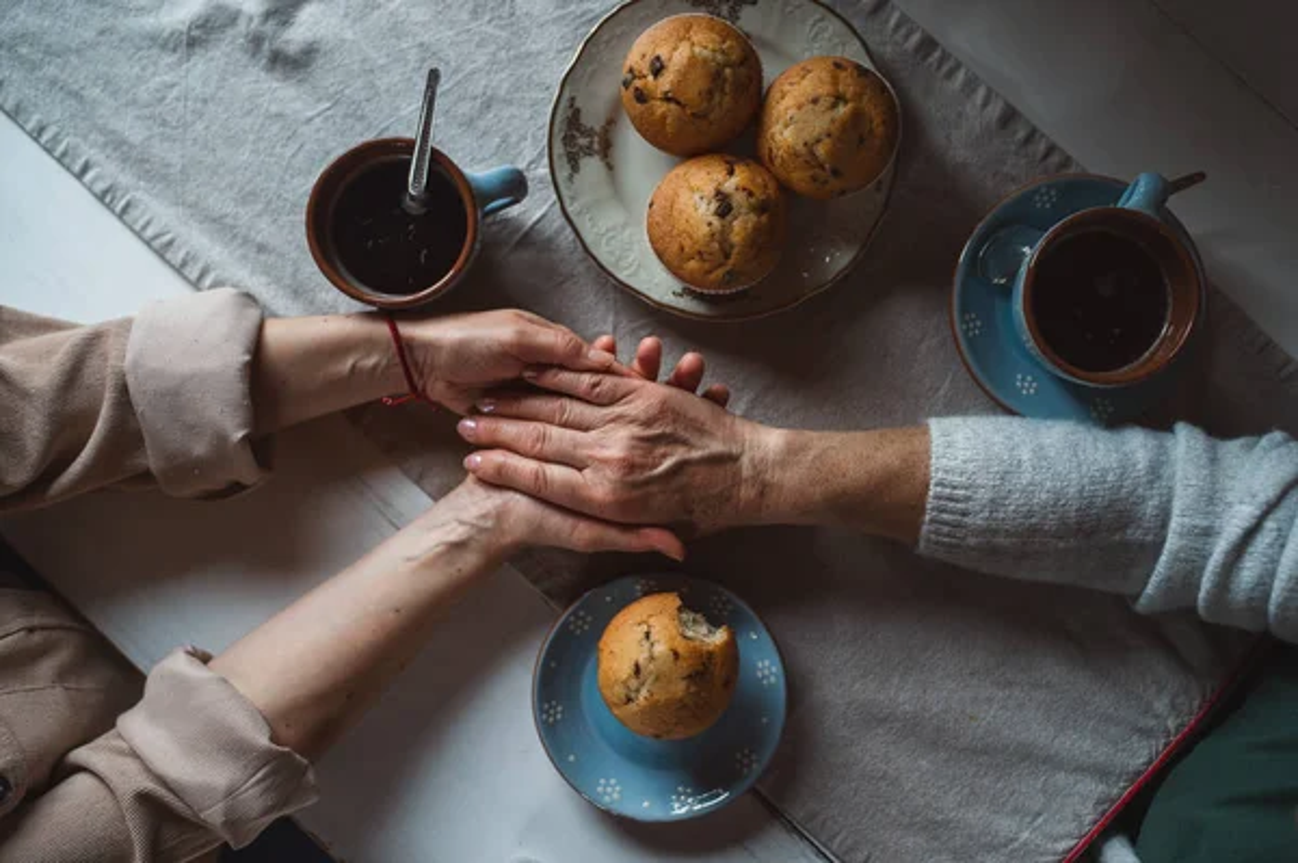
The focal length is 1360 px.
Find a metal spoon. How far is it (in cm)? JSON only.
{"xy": [422, 152], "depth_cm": 72.8}
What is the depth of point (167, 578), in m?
0.767
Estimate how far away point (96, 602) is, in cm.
76.4
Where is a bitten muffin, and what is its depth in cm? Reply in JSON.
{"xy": [667, 669], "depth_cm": 69.8}
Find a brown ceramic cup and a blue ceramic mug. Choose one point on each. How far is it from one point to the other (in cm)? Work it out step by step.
Brown ceramic cup: at (470, 210), depth ≈ 73.6 cm
Blue ceramic mug: at (431, 232), depth ≈ 75.0 cm
Difference across the image ≈ 2.5 cm
Depth difference = 75.0 − 73.6 = 1.4 cm
Straight-line distance = √(difference across the image² + depth difference²) = √(2.5² + 1.4²) = 2.9 cm
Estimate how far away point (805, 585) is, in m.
0.788
